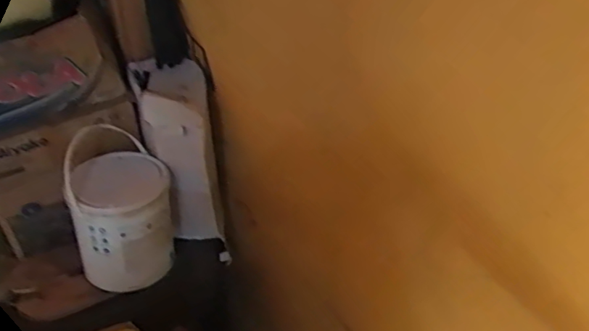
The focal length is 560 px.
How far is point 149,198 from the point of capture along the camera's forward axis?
41.83 inches

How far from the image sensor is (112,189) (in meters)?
1.070

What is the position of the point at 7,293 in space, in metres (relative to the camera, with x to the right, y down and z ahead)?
(-0.540, 0.241, 1.055)

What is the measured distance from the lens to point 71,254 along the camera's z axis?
1168 millimetres

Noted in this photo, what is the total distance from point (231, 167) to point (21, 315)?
48.0 centimetres

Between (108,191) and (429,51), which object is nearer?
(429,51)

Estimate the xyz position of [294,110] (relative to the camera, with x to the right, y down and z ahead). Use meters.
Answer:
(0.001, -0.102, 1.043)

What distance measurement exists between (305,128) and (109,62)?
0.385m

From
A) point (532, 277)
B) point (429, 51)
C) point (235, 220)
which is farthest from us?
point (235, 220)

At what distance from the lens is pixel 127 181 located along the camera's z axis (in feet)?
3.536

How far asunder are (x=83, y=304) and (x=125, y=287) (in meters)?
0.087

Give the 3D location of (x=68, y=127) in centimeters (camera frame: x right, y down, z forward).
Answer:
(-41.9, -7.1, 103.8)

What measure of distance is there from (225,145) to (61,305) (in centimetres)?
43.4

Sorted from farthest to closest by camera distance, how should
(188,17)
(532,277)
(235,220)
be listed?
(235,220) > (188,17) > (532,277)

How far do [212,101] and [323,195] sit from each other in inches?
11.30

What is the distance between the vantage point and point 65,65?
37.79 inches

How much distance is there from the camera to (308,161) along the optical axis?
107.9cm

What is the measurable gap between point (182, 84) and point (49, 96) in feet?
0.785

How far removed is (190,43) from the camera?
3.619 ft

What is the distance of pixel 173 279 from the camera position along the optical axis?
1231 millimetres

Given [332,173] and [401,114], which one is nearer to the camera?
[401,114]

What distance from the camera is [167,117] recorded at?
978 mm

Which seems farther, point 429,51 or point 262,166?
point 262,166
